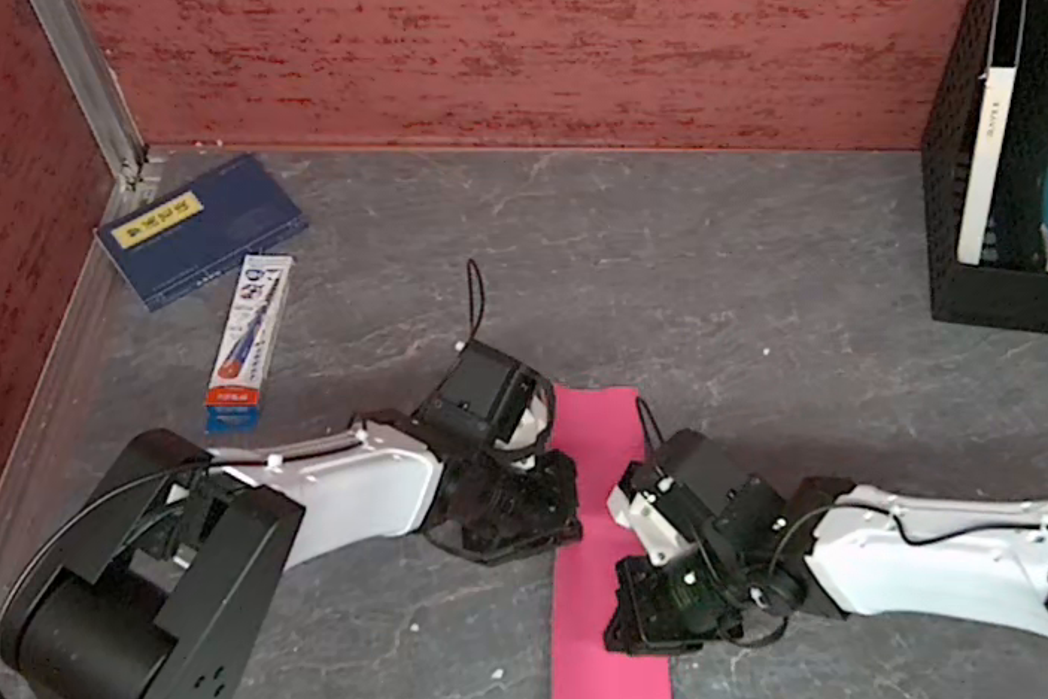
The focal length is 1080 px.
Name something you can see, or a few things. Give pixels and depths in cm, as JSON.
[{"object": "dark blue box", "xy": [191, 236], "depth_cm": 114.3}, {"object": "white book", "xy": [998, 88], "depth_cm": 88.7}]
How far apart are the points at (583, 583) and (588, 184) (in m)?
0.474
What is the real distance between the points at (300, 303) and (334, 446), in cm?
49.8
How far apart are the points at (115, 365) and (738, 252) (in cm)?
63.8
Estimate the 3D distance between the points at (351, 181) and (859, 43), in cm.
57.6
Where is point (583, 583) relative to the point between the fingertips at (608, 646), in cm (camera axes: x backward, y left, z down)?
-1.6, 2.1, -4.6
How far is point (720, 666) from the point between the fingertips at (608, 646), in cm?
9.2
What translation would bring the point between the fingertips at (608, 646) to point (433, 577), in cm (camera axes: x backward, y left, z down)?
-4.6, 14.9, -4.2
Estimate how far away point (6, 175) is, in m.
1.030
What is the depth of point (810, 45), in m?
1.156
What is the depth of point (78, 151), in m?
1.185
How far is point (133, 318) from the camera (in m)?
1.083
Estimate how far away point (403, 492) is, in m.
0.662
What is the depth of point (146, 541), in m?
0.526
